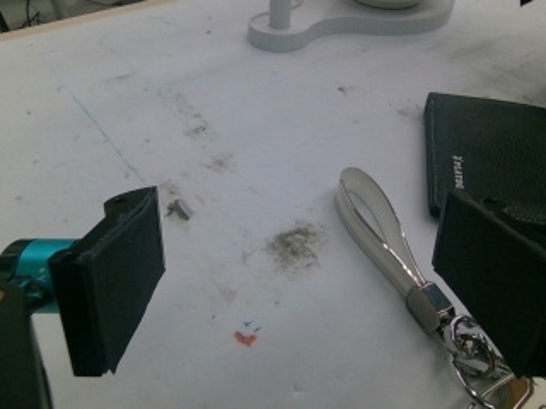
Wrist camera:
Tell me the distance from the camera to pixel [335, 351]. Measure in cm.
Roughly 15.4 cm.
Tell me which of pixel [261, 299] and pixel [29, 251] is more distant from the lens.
Pixel [261, 299].
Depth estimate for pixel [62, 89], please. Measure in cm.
Roughly 28.4 cm.
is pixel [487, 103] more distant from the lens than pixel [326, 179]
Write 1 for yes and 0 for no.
1
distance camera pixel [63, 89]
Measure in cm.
Roughly 28.4 cm.
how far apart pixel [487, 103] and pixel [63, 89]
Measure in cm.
Roughly 31.4 cm.
